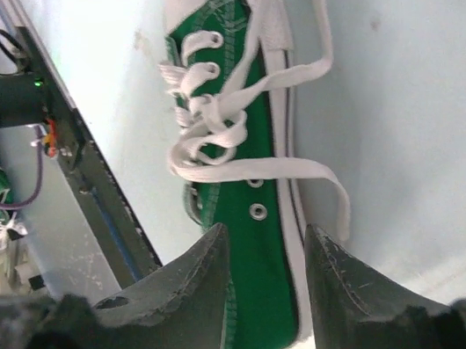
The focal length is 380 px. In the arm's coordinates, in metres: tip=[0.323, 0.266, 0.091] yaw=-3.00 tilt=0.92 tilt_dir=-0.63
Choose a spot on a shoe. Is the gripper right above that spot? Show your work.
Shoe: at (231, 75)
Where the gripper would land: (371, 183)
Gap right in the image ≈ -0.061 m
Gap up in the image ≈ 0.058 m
Image right, in the arm's axes = (cos(yaw), sin(yaw)) = (cos(-3.00), sin(-3.00)) = (-0.990, -0.141)
Image up, in the arm's axes = (-sin(yaw), cos(yaw)) = (0.141, -0.990)
Move = gap right × image right + gap up × image up = -0.061 × (-0.990, -0.141) + 0.058 × (0.141, -0.990) = (0.069, -0.049) m
Target = tip + move = (0.323, 0.266) + (0.069, -0.049) = (0.392, 0.217) m
Length of the move = √(0.069² + (-0.049)²) = 0.085 m
Lined up (within 0.02 m)? 0.085 ≥ 0.02, so no
